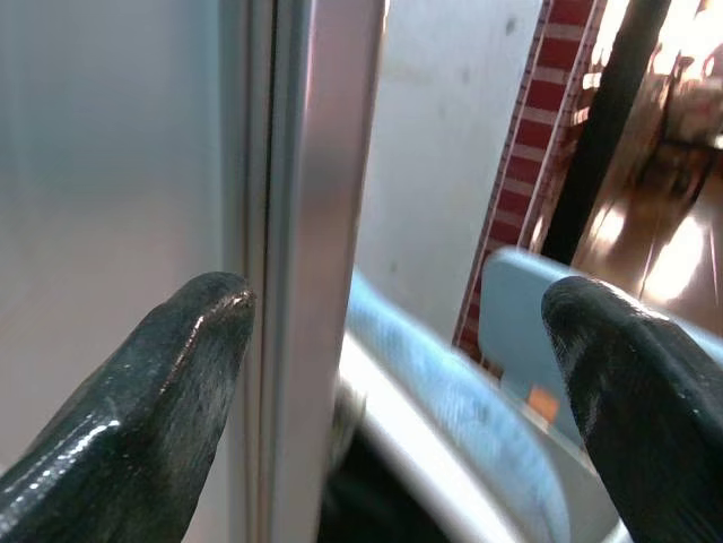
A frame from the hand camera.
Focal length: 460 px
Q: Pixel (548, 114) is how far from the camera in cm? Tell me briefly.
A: Relative to the camera, pixel (548, 114) sits at a depth of 66.0 centimeters.
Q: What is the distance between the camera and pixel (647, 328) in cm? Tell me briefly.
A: Relative to the camera, pixel (647, 328) sits at a depth of 7.2 centimeters.
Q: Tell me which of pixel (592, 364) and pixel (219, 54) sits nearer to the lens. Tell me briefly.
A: Of pixel (592, 364) and pixel (219, 54), the one in front from the camera's view is pixel (592, 364).
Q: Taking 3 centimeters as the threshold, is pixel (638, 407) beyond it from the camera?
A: Yes.
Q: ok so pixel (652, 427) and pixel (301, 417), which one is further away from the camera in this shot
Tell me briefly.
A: Seen from the camera, of pixel (652, 427) and pixel (301, 417) the further one is pixel (301, 417).
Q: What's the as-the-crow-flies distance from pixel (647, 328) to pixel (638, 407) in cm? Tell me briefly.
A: As the crow flies, pixel (647, 328) to pixel (638, 407) is 1.3 centimeters.
